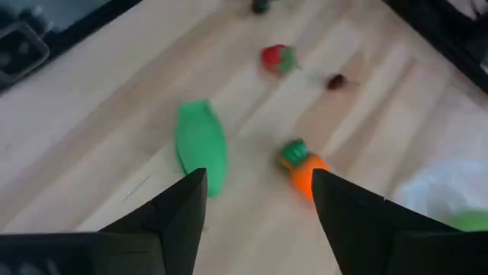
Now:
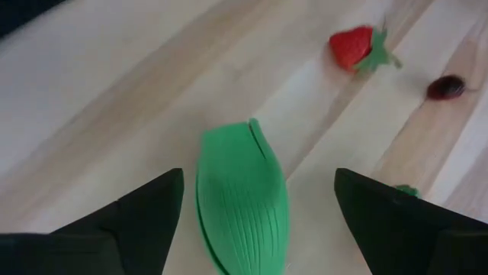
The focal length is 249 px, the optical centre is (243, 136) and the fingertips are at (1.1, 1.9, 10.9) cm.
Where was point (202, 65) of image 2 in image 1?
[180, 68]
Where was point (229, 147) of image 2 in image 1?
[191, 114]
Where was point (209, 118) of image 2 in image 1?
[184, 101]
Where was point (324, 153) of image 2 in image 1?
[256, 124]
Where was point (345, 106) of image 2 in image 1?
[270, 94]
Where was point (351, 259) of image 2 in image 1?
[271, 185]
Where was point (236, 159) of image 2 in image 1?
[195, 120]
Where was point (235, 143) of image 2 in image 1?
[195, 111]
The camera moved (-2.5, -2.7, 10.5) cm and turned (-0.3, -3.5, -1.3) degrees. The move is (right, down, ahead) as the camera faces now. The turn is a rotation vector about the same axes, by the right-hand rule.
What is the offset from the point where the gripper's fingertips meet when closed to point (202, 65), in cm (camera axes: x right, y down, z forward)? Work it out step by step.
In image 1: (180, 68)
Lens distortion: small
Without the rotation = (180, 68) rotated by (0.3, 3.5, 1.3) degrees = (197, 66)
Shift in x = 197 - 202 = -5 px, too small to triangulate
Estimated depth ≈ 16.9 cm
Right of the camera = (x - centre x) × depth / focal length = (202 - 243) × 16.9 / 249 = -2.8 cm
Down from the camera = (y - centre y) × depth / focal length = (65 - 136) × 16.9 / 249 = -4.8 cm
From the fingertips = (right, down, depth) - fingertips = (-2.8, -4.8, 16.9) - (1.1, 1.9, 10.9) = (-3.9, -6.7, 6.0) cm
Between the fingers? no
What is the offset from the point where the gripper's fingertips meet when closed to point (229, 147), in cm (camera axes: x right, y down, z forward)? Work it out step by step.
In image 1: (191, 114)
Lens distortion: small
Without the rotation = (191, 114) rotated by (0.3, 3.5, 1.3) degrees = (207, 112)
Shift in y = 112 - 147 = -35 px
Pixels from centre = 112 - 136 = -24 px
Depth = (focal length × move down - pixels from centre × move ahead) / shift = (249 × (-2.7) - (-24) × 10.5) / (-35) = (-672.3 - (-252)) / (-35) = -420.3 / (-35) = 12.0 cm
Right of the camera = (x - centre x) × depth / focal length = (229 - 243) × 12.0 / 249 = -0.7 cm
Down from the camera = (y - centre y) × depth / focal length = (147 - 136) × 12.0 / 249 = 0.5 cm
From the fingertips = (right, down, depth) - fingertips = (-0.7, 0.5, 12.0) - (1.1, 1.9, 10.9) = (-1.8, -1.4, 1.1) cm
Between the fingers? maybe
